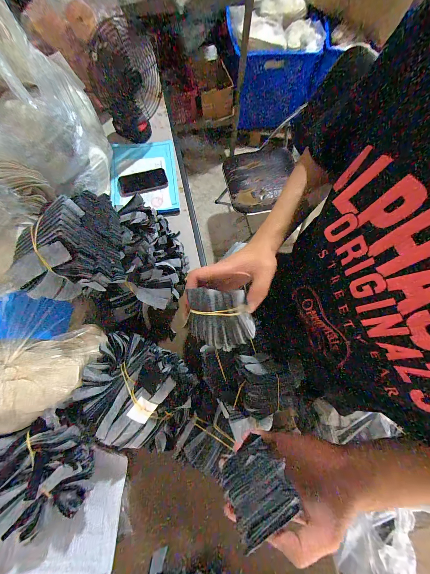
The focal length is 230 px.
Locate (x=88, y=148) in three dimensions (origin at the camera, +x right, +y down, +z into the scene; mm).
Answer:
(-346, -377, 618)

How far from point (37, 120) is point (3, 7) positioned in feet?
1.09

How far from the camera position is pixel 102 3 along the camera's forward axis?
69.3cm

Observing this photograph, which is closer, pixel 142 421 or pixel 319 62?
pixel 142 421

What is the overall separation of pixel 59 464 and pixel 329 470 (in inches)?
17.70

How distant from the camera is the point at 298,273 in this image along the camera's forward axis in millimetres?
310

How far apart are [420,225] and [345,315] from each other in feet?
0.36

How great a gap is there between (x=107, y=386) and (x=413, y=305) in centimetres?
51.1

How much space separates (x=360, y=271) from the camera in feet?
0.76

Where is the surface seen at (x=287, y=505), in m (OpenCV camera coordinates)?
(0.073, 0.220, 0.228)

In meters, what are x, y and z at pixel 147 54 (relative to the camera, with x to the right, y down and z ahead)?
(-0.181, -0.618, 0.603)

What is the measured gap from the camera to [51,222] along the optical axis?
0.36m

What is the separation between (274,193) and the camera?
3.828 ft

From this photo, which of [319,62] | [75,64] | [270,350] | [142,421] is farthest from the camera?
[319,62]

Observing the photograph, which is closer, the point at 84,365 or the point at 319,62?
the point at 84,365

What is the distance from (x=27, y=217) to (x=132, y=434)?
1.533 ft

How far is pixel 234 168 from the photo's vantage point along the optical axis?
1194mm

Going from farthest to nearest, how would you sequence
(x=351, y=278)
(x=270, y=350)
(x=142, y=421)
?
(x=142, y=421) → (x=270, y=350) → (x=351, y=278)

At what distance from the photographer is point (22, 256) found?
360mm

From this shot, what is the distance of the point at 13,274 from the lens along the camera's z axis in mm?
363

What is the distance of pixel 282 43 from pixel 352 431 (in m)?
1.85

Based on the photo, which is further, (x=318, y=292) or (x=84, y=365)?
(x=84, y=365)

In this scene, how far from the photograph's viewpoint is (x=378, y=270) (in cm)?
21.4
